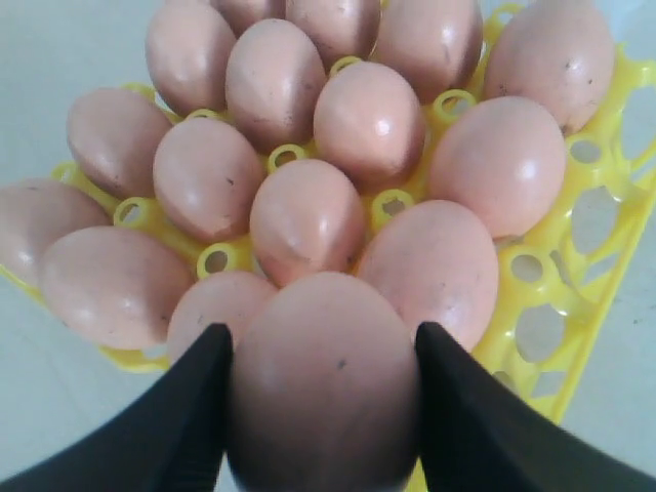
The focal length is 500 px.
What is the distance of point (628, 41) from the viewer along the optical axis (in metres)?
0.250

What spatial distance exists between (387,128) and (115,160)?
0.120 meters

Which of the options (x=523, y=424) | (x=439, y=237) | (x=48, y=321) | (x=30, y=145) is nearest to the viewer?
(x=523, y=424)

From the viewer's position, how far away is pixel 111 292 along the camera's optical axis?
0.614 ft

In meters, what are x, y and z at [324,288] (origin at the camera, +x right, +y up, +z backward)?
(0.000, -0.013, -0.107)

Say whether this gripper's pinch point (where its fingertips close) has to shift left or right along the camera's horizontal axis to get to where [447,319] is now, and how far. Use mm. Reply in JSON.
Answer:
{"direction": "right", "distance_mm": 37}

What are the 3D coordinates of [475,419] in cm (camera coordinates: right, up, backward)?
(2.3, -3.0, -7.9)

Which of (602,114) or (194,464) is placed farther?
(602,114)

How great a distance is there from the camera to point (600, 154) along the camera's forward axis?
20.1 centimetres

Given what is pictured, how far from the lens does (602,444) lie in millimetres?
197

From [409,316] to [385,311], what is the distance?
0.050 meters

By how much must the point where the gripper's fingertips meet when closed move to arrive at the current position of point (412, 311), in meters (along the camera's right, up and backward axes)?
(0.027, 0.006, -0.035)

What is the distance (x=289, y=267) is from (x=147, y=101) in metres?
0.111

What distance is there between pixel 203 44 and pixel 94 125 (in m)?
0.059

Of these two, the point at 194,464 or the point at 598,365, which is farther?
the point at 598,365

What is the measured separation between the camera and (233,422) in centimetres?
9.9

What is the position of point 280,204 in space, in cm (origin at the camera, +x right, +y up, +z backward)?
(-1.6, 0.7, -17.9)

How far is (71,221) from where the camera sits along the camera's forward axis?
217 mm

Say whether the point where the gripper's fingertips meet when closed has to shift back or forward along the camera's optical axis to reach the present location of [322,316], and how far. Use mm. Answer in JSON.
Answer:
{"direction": "back", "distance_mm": 20}

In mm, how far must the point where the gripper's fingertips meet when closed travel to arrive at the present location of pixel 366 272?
54

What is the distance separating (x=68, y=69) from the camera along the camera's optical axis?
0.331 metres

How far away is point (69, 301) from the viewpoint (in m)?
0.186

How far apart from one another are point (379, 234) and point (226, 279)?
55 millimetres

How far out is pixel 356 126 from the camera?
189mm

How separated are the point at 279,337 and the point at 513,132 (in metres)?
0.115

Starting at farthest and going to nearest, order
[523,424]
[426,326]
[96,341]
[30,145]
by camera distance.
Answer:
1. [30,145]
2. [96,341]
3. [426,326]
4. [523,424]

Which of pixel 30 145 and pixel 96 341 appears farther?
pixel 30 145
